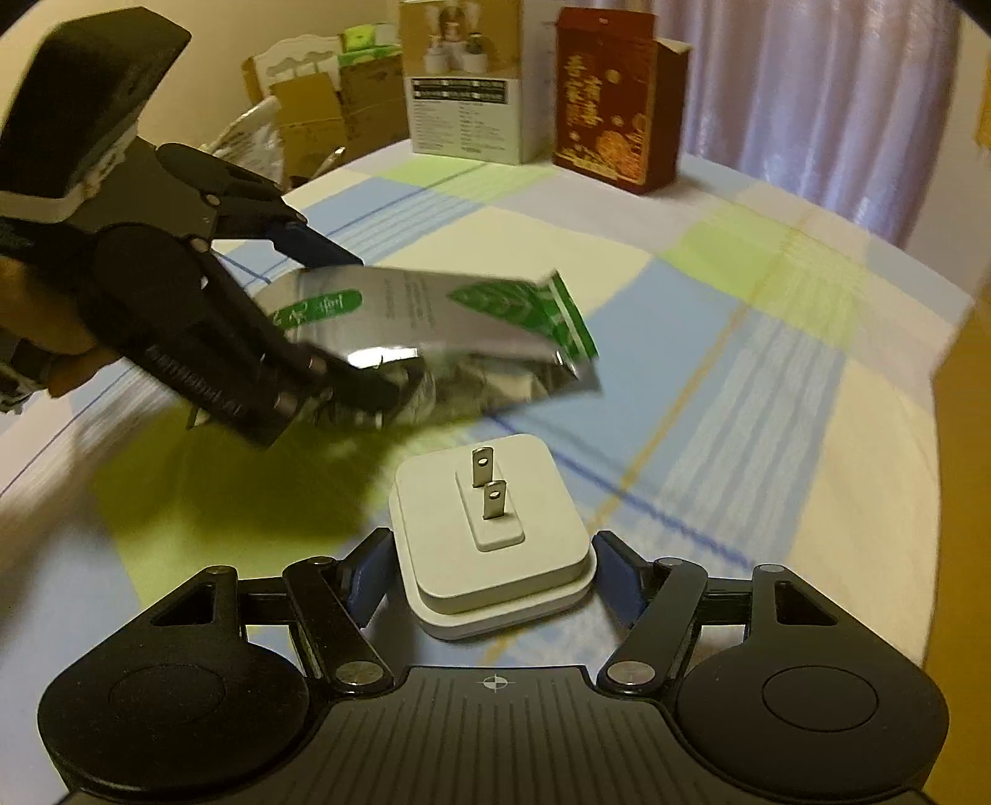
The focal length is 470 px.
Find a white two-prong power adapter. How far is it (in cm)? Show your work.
Location: (493, 546)
Endpoints: (398, 557), (577, 512)
Size in pixels = sqrt((577 - 398)^2 + (557 - 512)^2) = 185 px
Physical size: about 5.2 cm
Depth = focal length * physical size / size in pixels = 470 * 5.2 / 185 = 13.2 cm
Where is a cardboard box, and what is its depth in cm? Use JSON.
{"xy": [620, 79], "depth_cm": 28.6}
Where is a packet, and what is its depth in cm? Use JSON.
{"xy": [469, 345], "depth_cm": 18.5}
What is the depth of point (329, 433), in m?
0.20
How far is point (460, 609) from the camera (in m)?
0.12
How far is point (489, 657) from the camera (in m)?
0.14
